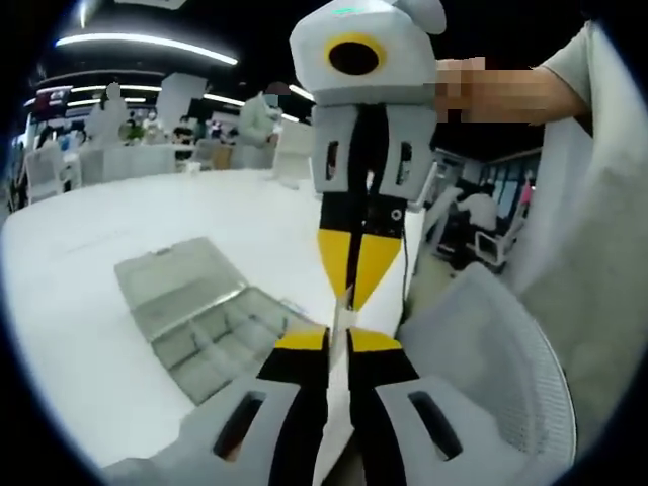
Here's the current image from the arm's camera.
Tell me how far into the scene the thin divider at [341, 304] sits, measured from the camera. Answer in millimeters. A rough figure will do. 118 mm
From this vantage point, how far off is pixel [459, 211], in millimeters? A rough figure will do. 2497 mm
Tell me how much more distant pixel [490, 231] is than pixel [366, 297]. Answer in millimeters. A rough figure will do. 1941 mm
need distance pixel [191, 269] to the thin divider at [341, 304]
Answer in millimeters. A rough figure will do. 240 mm
What's the spatial distance between pixel [490, 231] and pixel [459, 211], in millimeters? A rough figure will do. 554 mm
What depth would a depth sensor at the camera report for pixel [287, 326], in millimeters? A rough figure will do. 255 mm
In this image, is pixel [347, 214] over 220 mm away from the camera? no
